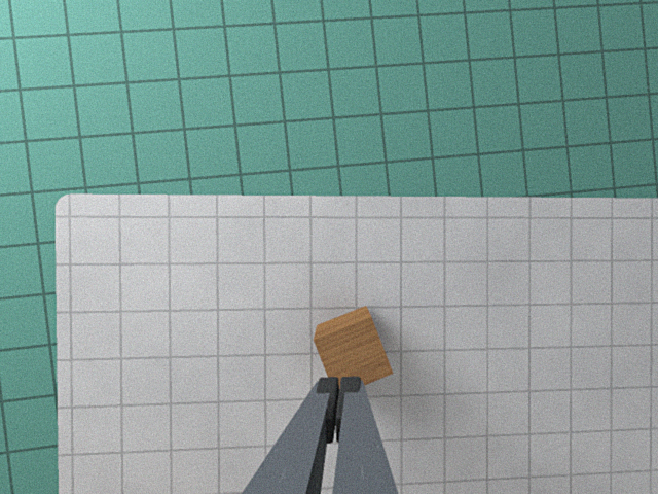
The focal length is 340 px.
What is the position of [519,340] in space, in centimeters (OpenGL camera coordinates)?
(11.9, -5.8, -20.2)

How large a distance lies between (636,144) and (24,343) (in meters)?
0.385

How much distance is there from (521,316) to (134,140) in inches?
9.95

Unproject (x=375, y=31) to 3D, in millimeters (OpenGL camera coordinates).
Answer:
(30, 129, -204)

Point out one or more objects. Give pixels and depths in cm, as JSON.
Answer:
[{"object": "cube", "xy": [352, 347], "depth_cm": 17.4}]

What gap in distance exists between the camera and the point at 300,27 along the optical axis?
0.675 ft

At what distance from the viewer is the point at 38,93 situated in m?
0.211

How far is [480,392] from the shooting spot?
0.667 ft

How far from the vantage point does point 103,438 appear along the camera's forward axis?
210 millimetres

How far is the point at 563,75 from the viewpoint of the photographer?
20.1 cm

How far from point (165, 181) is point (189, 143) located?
0.086ft

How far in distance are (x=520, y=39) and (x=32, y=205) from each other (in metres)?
0.303

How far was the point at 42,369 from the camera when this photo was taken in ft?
0.696

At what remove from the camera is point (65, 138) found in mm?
211

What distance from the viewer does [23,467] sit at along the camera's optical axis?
213 mm
